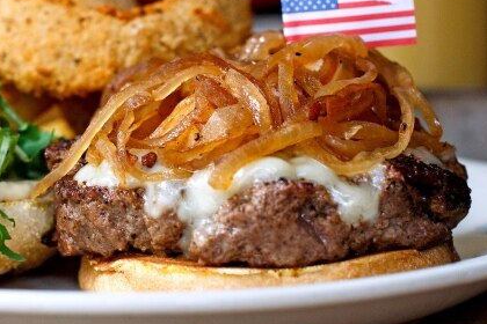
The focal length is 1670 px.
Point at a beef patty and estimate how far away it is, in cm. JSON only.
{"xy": [264, 218], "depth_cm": 42.4}
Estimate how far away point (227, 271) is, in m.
0.427
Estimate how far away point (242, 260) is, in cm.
42.9
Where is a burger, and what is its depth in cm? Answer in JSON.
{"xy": [259, 171], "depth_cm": 43.0}
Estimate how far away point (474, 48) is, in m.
0.782
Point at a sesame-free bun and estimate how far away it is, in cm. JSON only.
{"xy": [241, 277], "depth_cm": 42.4}
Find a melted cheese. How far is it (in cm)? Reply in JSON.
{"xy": [253, 172], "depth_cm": 43.0}
